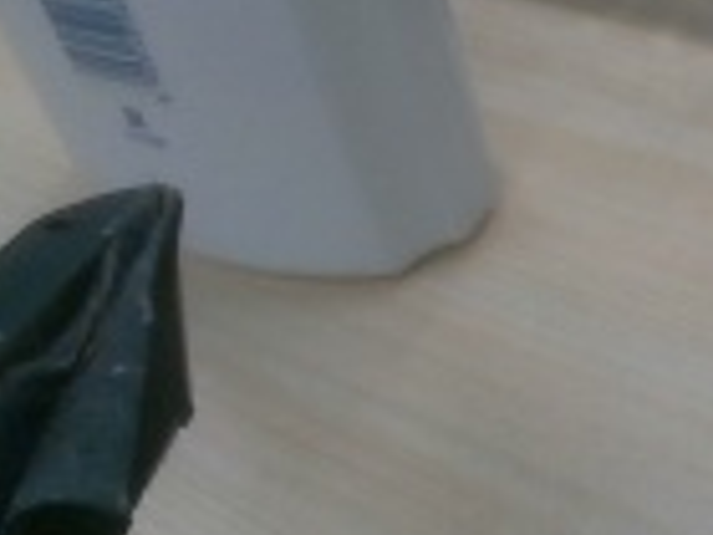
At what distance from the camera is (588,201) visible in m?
0.224

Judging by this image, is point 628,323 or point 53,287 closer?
point 53,287

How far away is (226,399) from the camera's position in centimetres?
21.4

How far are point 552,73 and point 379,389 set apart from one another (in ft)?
0.301

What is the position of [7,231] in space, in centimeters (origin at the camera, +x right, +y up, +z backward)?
(-7.7, 0.9, -26.2)

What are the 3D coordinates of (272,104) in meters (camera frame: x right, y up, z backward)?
(-0.014, 0.028, -0.191)

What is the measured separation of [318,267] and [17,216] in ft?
0.268

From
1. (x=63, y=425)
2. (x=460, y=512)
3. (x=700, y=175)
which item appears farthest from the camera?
(x=700, y=175)

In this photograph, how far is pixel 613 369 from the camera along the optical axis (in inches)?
7.70

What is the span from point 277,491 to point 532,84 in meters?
0.111

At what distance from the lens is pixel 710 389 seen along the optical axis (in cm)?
18.8

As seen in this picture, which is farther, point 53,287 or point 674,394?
point 674,394

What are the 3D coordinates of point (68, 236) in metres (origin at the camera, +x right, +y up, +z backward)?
(-0.022, 0.003, -0.089)

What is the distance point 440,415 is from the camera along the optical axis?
0.655 ft

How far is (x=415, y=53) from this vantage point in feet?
0.629

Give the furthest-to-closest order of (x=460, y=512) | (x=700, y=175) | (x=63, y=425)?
(x=700, y=175) → (x=460, y=512) → (x=63, y=425)

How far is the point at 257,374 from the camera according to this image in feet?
0.709

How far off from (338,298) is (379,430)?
3.3 cm

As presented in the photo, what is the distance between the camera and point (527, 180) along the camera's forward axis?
232mm

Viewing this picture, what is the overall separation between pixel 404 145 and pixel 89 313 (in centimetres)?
12.4

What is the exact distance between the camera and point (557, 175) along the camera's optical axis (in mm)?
230

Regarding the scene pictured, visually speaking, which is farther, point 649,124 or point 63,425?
point 649,124

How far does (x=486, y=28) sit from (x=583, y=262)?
8.2 cm
